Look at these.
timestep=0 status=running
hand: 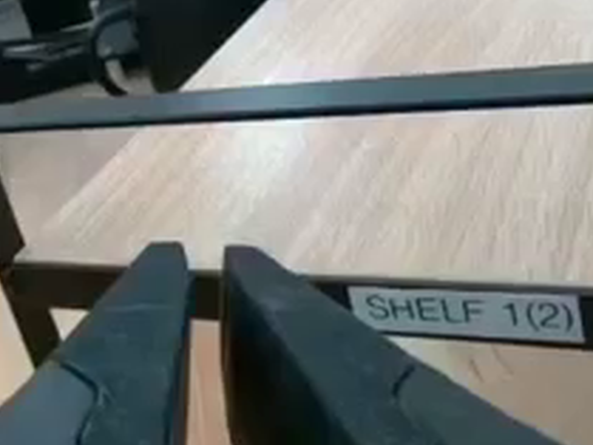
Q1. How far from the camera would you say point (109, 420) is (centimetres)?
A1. The depth is 6.6 centimeters.

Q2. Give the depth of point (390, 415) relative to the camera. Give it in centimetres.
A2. Point (390, 415) sits about 7.1 centimeters away.

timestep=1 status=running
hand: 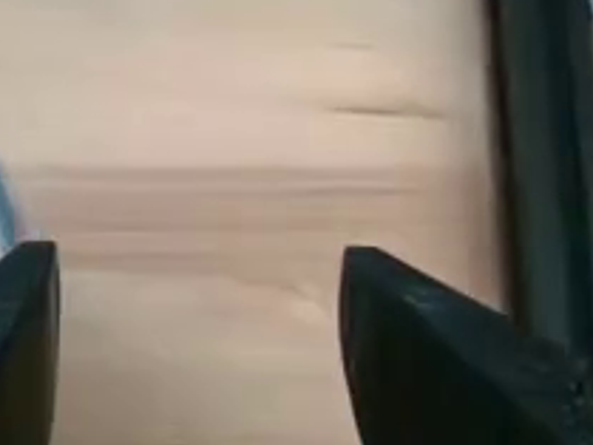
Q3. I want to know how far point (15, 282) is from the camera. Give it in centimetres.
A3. 9.1 centimeters or so.

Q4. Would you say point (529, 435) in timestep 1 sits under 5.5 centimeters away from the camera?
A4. No.

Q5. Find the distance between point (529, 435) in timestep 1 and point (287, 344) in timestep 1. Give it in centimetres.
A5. ~13.4 centimeters

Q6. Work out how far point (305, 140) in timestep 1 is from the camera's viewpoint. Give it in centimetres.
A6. The depth is 21.5 centimeters.

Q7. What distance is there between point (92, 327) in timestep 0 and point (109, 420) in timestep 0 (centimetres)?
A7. I'd say 1.7 centimeters.

